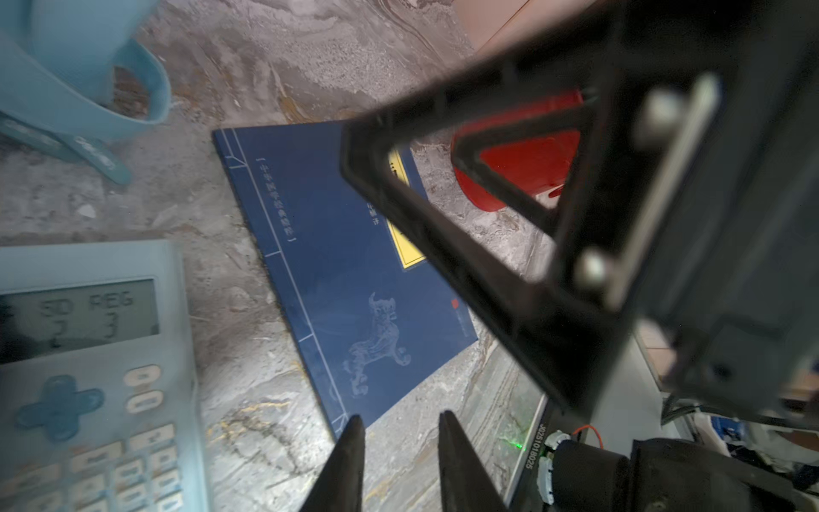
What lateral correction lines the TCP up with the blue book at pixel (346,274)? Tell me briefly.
About 0.034 m left, I think.
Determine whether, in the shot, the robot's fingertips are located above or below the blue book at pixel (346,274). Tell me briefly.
The robot's fingertips appear below the blue book at pixel (346,274) in the shot.
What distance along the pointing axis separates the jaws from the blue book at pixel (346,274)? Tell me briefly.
It's 0.105 m.
